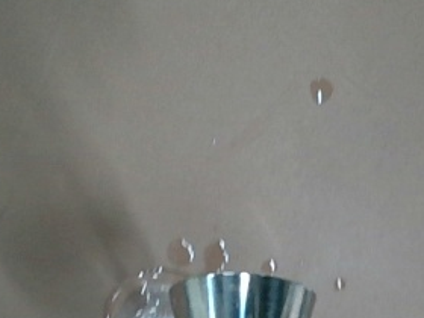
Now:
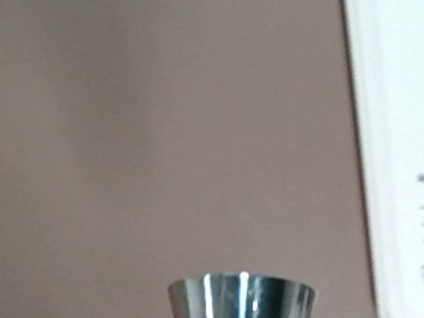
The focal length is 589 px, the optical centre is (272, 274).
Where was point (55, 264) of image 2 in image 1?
out of view
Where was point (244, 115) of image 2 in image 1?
out of view
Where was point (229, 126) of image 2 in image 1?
out of view
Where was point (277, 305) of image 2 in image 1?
moved
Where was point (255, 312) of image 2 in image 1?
moved
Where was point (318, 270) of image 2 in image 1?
out of view
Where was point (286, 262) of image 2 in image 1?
out of view
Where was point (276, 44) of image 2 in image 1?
out of view
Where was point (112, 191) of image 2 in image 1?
out of view
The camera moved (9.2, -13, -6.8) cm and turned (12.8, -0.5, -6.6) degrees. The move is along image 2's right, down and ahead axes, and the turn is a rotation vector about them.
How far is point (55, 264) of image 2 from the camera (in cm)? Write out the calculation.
Match in image 1: out of view, so can't triangulate
Depth by eye ≈ 36.5 cm
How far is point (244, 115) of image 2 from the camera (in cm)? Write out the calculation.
Match in image 1: out of view, so can't triangulate
Depth by eye ≈ 35.2 cm
